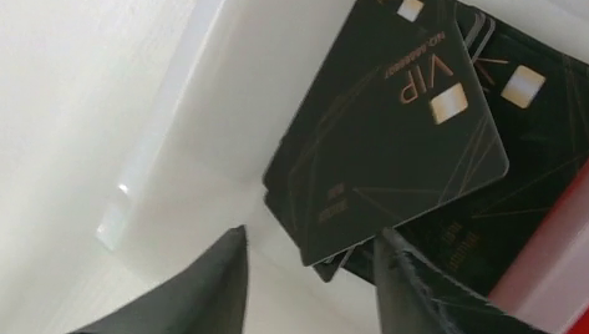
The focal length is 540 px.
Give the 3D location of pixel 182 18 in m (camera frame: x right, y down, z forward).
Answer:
(-0.049, -0.065, 0.240)

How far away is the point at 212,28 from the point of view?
0.146 meters

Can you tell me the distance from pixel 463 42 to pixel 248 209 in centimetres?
11.7

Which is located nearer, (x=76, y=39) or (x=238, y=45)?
(x=238, y=45)

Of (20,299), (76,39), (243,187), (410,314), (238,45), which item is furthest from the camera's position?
(20,299)

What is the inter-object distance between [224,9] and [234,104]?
0.147 ft

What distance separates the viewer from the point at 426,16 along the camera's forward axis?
0.569 feet

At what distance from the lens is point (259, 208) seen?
233 mm

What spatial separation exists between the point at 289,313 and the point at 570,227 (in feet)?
0.429

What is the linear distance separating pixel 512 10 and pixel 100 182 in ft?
0.670

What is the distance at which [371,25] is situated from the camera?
0.190 meters

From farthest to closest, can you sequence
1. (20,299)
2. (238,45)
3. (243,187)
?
(20,299), (243,187), (238,45)

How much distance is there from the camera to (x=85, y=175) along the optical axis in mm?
277

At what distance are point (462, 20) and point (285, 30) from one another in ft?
0.193

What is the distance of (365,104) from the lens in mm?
188

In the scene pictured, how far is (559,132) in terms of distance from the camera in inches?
6.25

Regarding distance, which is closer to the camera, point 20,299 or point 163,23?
point 163,23

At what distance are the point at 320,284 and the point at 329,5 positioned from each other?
11.0 centimetres

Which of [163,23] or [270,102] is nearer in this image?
[270,102]

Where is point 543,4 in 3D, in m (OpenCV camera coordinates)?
(0.082, -0.053, 0.174)

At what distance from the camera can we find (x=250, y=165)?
0.225m

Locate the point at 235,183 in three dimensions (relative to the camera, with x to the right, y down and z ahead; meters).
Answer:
(-0.024, 0.007, 0.226)

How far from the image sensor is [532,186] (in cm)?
16.4
